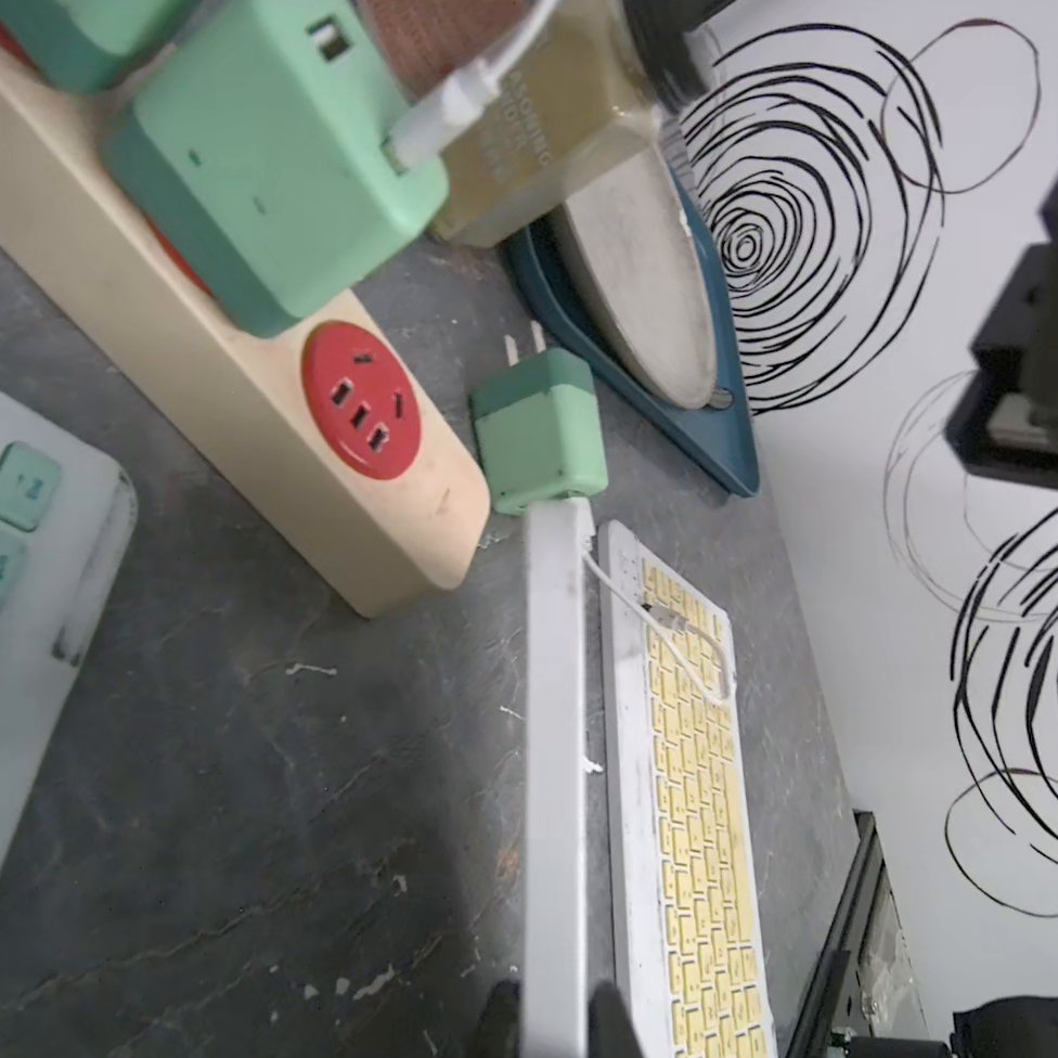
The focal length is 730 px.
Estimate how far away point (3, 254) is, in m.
0.143
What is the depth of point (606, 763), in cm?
29.5
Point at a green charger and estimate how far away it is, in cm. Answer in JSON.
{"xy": [242, 150], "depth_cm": 12.2}
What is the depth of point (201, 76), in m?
0.116
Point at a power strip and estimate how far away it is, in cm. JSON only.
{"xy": [3, 137], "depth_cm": 12.7}
